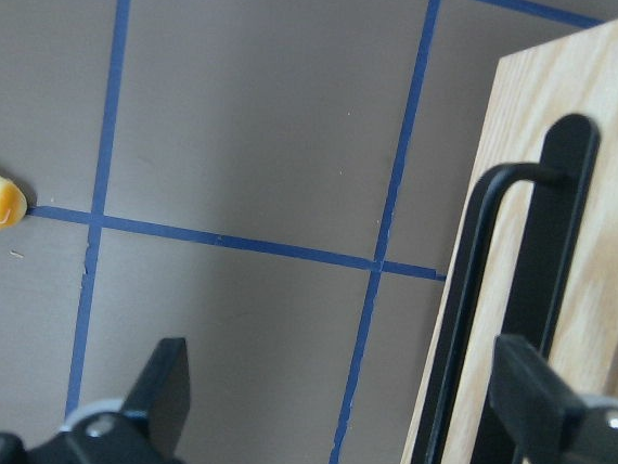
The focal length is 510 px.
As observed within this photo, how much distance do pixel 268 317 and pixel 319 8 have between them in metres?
0.251

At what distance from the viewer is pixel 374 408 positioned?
45.6 centimetres

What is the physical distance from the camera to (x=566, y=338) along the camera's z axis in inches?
8.22

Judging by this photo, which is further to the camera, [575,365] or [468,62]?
[468,62]

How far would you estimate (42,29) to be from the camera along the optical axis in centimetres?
36.8

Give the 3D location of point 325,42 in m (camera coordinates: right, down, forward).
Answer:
(0.013, -0.147, 0.393)

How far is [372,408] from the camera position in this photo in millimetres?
456

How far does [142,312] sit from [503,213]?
29.0cm

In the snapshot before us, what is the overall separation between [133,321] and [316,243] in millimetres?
163

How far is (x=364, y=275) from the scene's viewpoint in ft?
1.417

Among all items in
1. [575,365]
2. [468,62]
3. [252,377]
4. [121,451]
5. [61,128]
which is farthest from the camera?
[252,377]

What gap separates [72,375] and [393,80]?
1.169 ft

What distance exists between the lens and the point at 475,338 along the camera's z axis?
271 millimetres

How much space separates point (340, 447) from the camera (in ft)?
1.506

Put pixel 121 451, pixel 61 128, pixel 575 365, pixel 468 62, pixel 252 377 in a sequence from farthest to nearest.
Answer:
pixel 252 377, pixel 468 62, pixel 61 128, pixel 575 365, pixel 121 451

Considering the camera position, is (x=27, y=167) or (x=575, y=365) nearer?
(x=575, y=365)

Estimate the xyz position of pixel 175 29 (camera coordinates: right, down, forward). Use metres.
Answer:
(-0.101, -0.152, 0.379)

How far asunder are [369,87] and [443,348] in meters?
0.263

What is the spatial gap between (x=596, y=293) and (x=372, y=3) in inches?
11.28

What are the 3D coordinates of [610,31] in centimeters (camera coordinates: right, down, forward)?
(12.9, -8.5, 21.6)

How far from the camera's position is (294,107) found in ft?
1.311

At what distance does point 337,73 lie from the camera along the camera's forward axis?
39.9 cm
